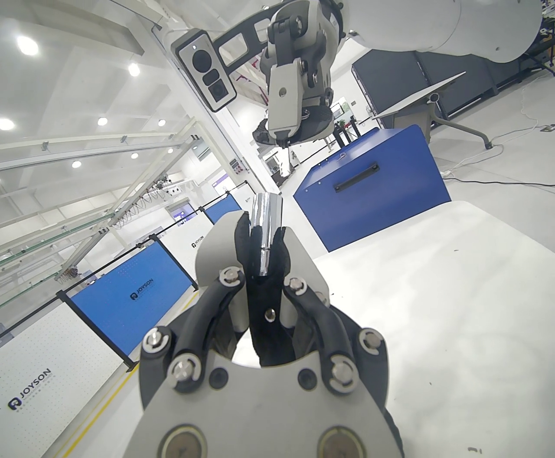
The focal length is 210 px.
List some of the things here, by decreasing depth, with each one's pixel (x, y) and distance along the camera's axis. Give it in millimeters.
1. blue partition panel: [227, 204]; 5300 mm
2. white partition panel: [183, 241]; 3983 mm
3. blue partition panel: [126, 302]; 3012 mm
4. white folding table: [419, 108]; 1929 mm
5. blue metal box: [383, 178]; 617 mm

